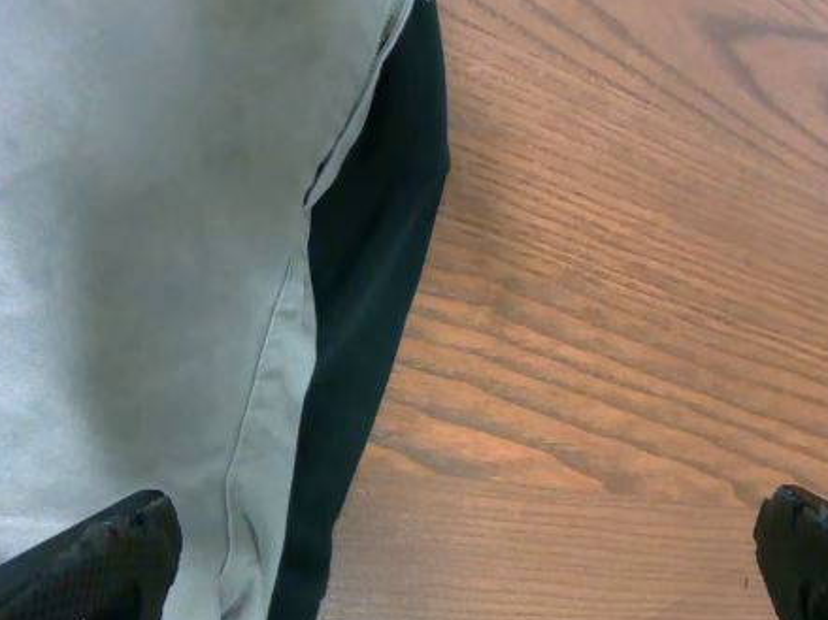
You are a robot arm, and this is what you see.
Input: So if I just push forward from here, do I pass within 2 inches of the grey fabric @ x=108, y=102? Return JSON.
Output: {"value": false}
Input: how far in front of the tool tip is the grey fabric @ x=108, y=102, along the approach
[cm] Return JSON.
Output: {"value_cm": 12}
